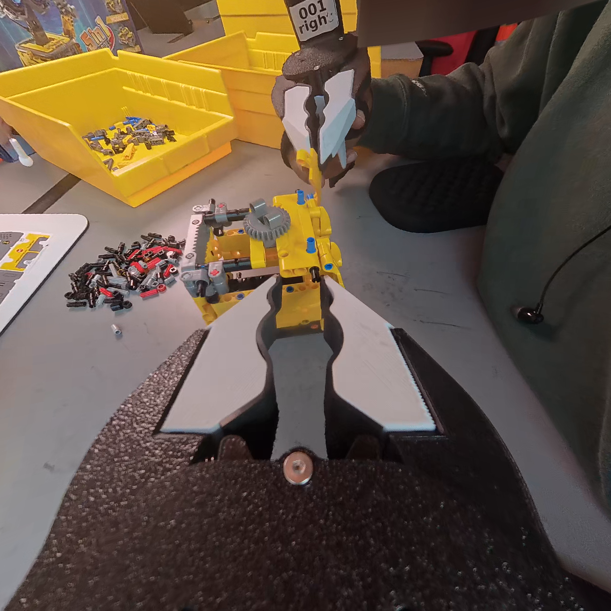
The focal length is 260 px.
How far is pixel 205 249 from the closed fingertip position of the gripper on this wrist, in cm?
7.2

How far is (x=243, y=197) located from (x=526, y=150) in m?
0.307

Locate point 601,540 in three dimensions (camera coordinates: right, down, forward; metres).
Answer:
(0.168, 0.134, 0.146)

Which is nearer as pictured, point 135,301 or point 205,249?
point 205,249

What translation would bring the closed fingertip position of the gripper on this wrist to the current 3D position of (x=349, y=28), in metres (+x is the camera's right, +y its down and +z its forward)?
(0.095, -0.580, 0.397)

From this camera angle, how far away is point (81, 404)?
0.198 meters

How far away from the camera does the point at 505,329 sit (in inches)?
8.74

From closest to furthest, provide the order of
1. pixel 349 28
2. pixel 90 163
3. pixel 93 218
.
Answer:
pixel 90 163 → pixel 93 218 → pixel 349 28

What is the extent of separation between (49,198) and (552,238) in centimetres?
58.8

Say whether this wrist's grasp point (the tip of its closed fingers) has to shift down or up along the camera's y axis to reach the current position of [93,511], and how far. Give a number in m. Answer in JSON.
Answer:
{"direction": "down", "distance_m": 0.054}

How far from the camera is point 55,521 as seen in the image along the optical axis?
143 mm

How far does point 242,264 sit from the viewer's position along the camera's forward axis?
0.498 ft

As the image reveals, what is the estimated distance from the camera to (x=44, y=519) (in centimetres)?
15.8

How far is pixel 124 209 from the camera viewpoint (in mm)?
345

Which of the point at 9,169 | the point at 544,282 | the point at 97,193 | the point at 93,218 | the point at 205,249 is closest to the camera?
the point at 205,249

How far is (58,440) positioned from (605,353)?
36.9 centimetres

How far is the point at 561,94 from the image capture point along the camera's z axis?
0.190 m

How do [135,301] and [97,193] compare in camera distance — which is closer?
[135,301]

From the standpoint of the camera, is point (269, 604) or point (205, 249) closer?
point (269, 604)

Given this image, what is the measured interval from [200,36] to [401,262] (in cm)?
87.0

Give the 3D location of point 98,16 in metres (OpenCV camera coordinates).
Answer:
(-0.355, -0.495, 0.439)

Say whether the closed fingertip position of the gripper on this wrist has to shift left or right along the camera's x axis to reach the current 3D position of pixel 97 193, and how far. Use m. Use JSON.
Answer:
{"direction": "left", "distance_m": 0.300}

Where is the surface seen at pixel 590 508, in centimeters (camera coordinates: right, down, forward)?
(17.2, 12.2, 15.5)

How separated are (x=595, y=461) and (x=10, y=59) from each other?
31.84 inches

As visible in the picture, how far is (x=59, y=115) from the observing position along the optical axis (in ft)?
1.402

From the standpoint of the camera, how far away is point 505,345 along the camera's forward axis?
0.218 meters

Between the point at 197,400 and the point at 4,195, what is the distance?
541 millimetres
